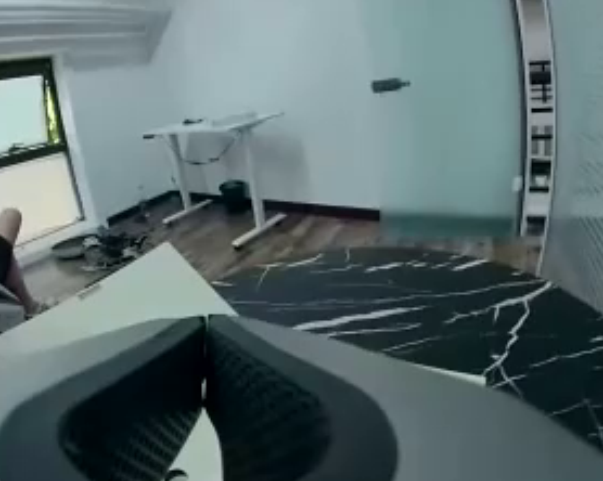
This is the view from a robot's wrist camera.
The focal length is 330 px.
pixel of the table:
(432, 304)
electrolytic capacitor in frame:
No.
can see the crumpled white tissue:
No.
